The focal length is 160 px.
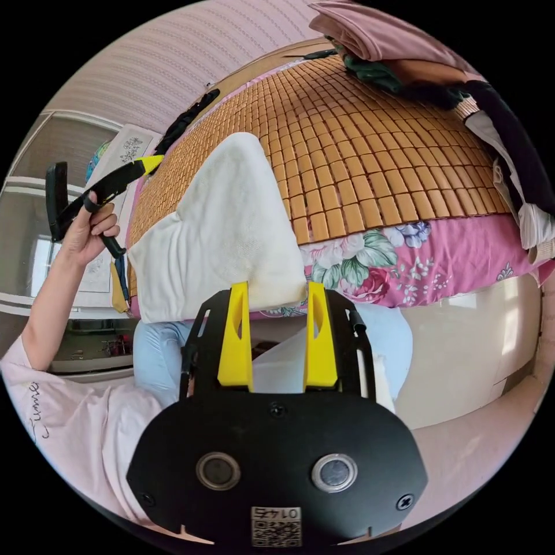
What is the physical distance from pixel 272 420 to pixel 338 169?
0.960ft

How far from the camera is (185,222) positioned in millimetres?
315

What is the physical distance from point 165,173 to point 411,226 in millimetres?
1022

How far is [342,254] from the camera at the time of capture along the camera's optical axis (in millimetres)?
204

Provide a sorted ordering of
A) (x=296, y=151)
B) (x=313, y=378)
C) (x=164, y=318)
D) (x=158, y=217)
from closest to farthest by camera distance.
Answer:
(x=313, y=378) → (x=296, y=151) → (x=164, y=318) → (x=158, y=217)

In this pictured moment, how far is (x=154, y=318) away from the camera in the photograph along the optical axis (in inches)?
15.96

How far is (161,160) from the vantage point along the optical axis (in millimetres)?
728

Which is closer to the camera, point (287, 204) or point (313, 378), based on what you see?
point (313, 378)

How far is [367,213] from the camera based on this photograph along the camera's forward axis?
0.606 feet

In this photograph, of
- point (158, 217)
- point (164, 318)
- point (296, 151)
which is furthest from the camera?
point (158, 217)

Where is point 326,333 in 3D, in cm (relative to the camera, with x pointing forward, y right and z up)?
(7.8, 2.5, -2.5)

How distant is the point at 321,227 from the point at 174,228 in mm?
344

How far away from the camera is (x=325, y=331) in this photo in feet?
0.258

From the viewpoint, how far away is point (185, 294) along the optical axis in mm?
322

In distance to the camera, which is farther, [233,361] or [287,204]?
[287,204]

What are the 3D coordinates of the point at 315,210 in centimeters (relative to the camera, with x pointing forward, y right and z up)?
(22.1, 5.6, 10.8)

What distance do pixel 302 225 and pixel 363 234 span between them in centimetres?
8.8

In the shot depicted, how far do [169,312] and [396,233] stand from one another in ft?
1.645

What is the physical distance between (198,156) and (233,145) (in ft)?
1.397

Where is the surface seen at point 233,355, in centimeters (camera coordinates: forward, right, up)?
(6.8, -2.0, -3.2)

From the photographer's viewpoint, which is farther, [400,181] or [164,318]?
[164,318]

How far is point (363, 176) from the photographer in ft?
0.608

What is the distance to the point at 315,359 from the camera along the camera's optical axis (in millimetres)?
66
